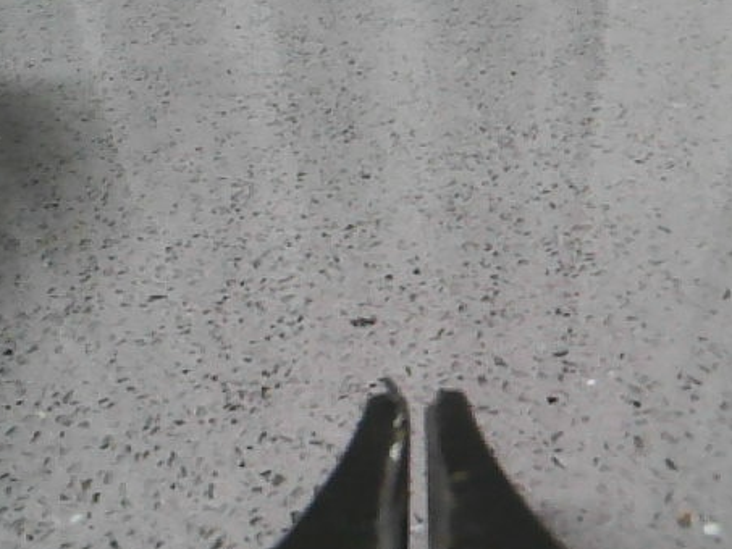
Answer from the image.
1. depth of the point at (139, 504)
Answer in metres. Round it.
0.16 metres
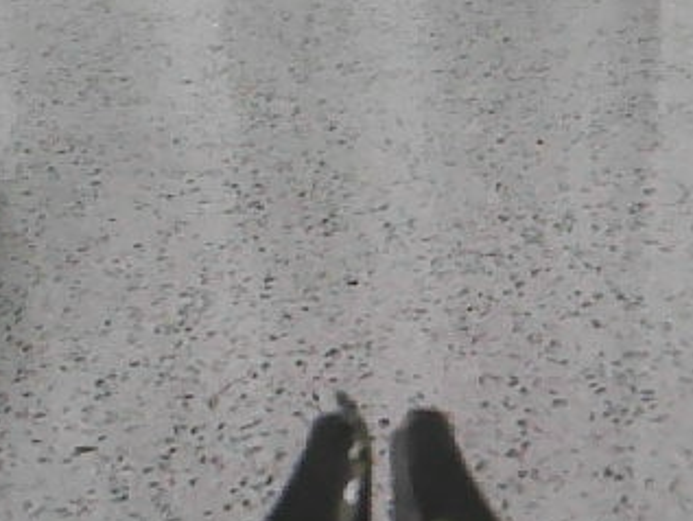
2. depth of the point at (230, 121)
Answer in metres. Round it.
0.33 metres
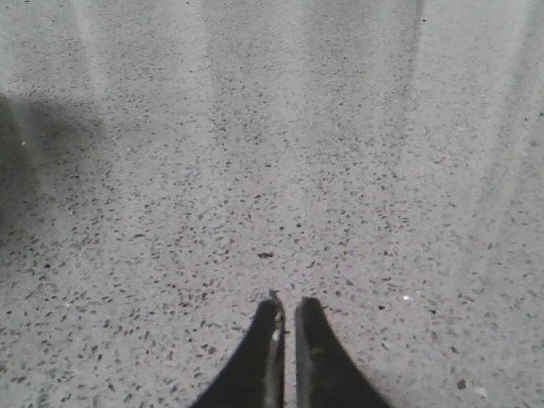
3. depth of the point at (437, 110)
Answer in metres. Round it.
0.29 metres
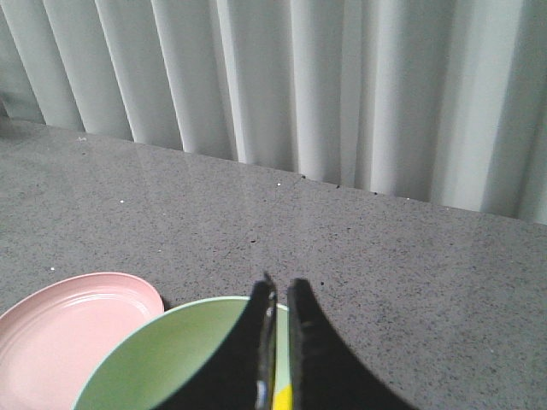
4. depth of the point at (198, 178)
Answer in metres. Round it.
0.77 metres
